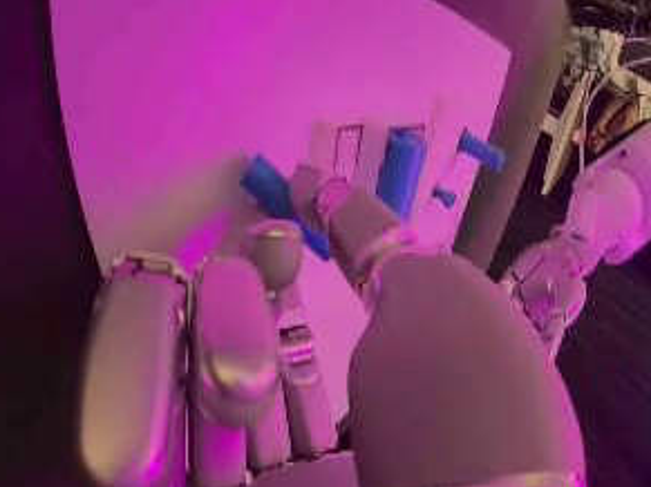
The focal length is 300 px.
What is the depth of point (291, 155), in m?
0.145
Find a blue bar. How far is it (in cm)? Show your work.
Pixel: (403, 155)
Edges: (380, 168), (419, 178)
Size in the image = √((419 - 380)² + (178 - 168)²) = 40 px
Real size ≈ 2.4 cm
Depth = focal length × real size / size in the image = 300 × 2.4 / 40 = 18.0 cm
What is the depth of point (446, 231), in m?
0.350
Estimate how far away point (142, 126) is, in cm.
8.9
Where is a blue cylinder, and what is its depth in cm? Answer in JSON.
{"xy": [486, 155], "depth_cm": 24.5}
